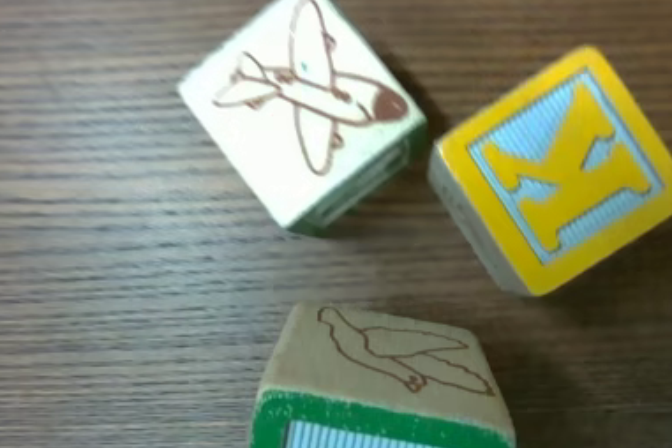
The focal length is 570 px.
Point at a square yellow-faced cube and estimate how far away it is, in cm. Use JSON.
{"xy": [556, 179], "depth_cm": 8.9}
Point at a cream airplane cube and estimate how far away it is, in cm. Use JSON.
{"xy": [306, 110], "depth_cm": 9.2}
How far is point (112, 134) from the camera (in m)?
0.127
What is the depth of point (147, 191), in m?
0.127
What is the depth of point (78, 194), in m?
0.128
